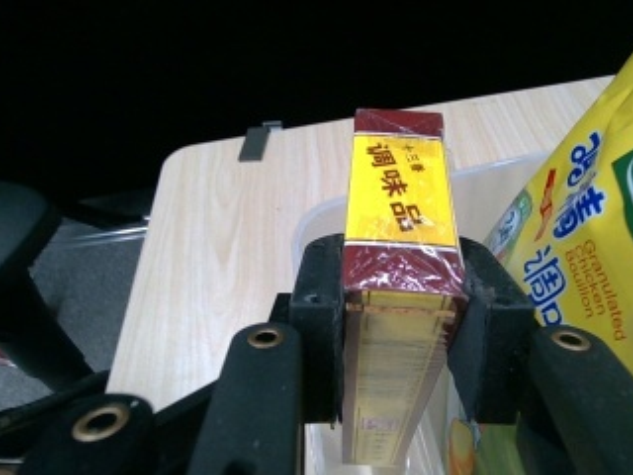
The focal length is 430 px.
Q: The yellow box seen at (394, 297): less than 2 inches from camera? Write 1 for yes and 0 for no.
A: 0
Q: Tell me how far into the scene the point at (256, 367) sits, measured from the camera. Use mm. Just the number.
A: 64
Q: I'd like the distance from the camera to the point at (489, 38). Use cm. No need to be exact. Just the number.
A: 80
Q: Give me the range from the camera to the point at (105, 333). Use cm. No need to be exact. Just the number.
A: 109
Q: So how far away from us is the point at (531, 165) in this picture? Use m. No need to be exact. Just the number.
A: 0.21
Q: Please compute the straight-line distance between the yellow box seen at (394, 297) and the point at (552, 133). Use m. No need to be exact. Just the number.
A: 0.34
